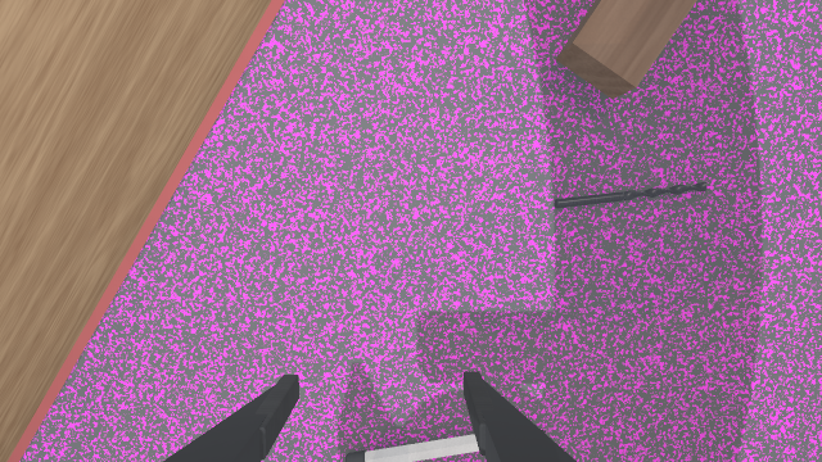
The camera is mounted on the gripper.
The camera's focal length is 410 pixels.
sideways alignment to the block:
3.9 inches right.
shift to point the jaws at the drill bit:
4.4 inches right, then 2.4 inches up.
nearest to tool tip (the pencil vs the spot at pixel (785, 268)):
The pencil.
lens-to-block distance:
6.8 inches.
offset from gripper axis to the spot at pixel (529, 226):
2.7 inches right, then 1.9 inches up.
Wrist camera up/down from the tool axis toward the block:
Up.
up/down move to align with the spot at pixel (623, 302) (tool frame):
0.4 inches up.
